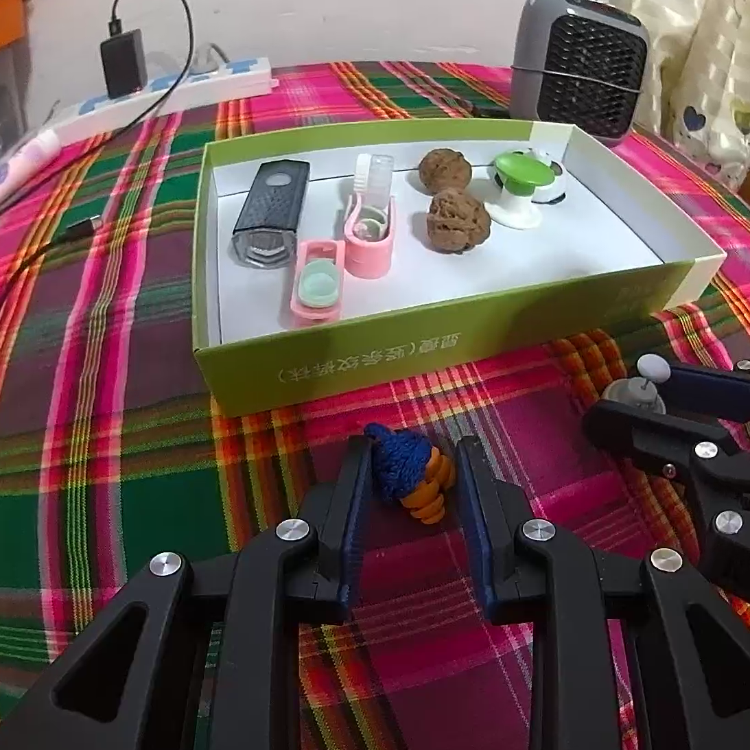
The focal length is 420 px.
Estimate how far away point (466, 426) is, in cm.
14.0
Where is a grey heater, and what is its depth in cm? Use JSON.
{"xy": [579, 59], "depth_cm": 25.2}
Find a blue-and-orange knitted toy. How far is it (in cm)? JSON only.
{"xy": [412, 474], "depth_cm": 11.0}
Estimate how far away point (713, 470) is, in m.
0.086
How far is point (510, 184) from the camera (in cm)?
20.6
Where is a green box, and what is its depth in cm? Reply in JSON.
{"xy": [294, 366], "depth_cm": 12.0}
